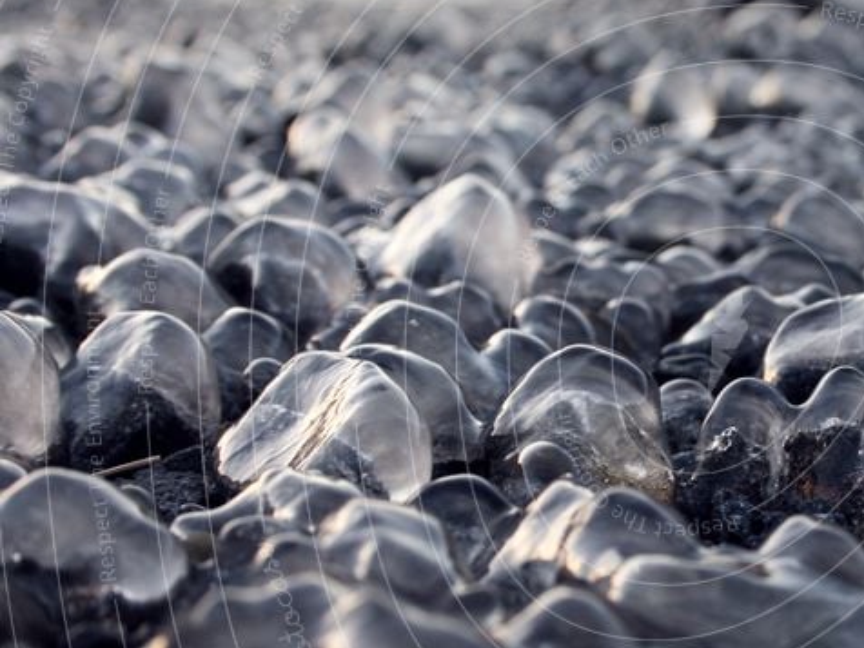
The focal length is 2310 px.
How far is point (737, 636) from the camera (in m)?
0.402
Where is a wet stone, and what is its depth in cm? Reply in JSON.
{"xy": [331, 429], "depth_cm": 46.2}
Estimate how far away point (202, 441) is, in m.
0.489
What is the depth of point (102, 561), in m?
0.409
